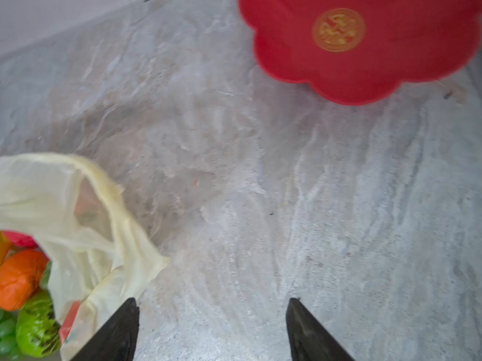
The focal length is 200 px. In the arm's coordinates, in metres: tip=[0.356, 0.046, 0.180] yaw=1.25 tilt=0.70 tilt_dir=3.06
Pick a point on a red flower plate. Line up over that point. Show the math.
Red flower plate: pixel (369, 72)
Spot straight below the gripper: (239, 262)
Error right in the picture: about 0.168 m
Error up in the picture: about 0.220 m
Picture right, in the arm's axes = (cos(yaw), sin(yaw)) = (cos(1.25), sin(1.25)) = (0.315, 0.949)
Picture up, in the arm's axes = (-sin(yaw), cos(yaw)) = (-0.949, 0.315)
Move = error right * picture right + error up * picture up = 0.168 * (0.315, 0.949) + 0.220 * (-0.949, 0.315) = (-0.156, 0.229) m
Goal = tip + move = (0.356, 0.046) + (-0.156, 0.229) = (0.200, 0.275) m
Length of the move = sqrt((-0.156)^2 + 0.229^2) = 0.277 m
Already lined up (within 0.02 m)? 0.277 >= 0.02, so no
